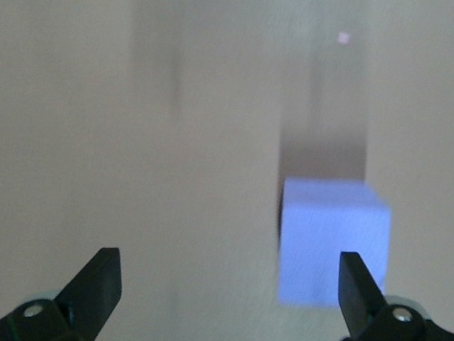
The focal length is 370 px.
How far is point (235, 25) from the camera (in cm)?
26.2
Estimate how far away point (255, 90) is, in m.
0.265
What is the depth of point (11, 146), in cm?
28.1
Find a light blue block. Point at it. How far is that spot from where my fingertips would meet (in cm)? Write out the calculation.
Where the fingertips would meet: pixel (230, 270), depth ≈ 16.4 cm
Light blue block: pixel (330, 216), depth ≈ 20.6 cm
Forward = object depth − fingertip depth = 20.6 − 16.4 = 4.2 cm
Right of the fingertips ≈ 5.3 cm
Down from the fingertips ≈ -1.4 cm
Straight-line distance = √(forward² + right² + down²) = √(4.2² + 5.3² + (-1.4)²) = 6.9 cm
